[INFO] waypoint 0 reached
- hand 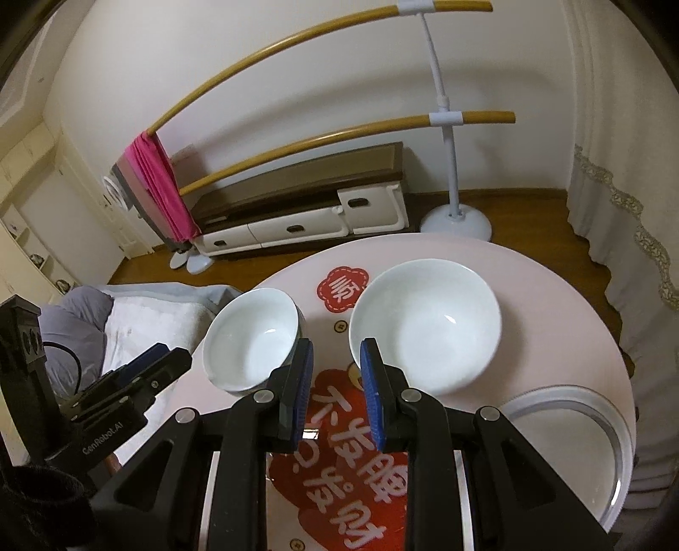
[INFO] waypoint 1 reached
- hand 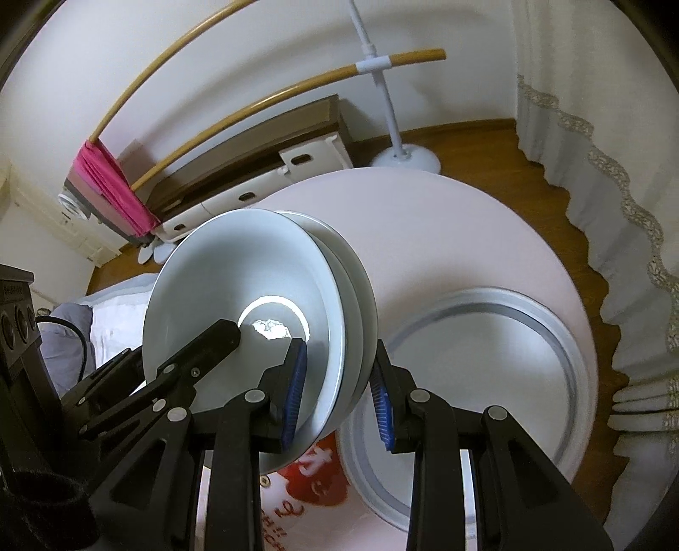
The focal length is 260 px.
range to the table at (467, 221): 25.2 centimeters
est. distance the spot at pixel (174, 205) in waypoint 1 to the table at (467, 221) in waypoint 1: 166.9 centimeters
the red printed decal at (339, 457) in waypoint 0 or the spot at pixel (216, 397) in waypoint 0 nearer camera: the red printed decal at (339, 457) in waypoint 0
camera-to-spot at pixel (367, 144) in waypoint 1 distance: 144.2 centimeters
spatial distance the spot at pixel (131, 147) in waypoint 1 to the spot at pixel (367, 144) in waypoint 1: 162.7 centimeters
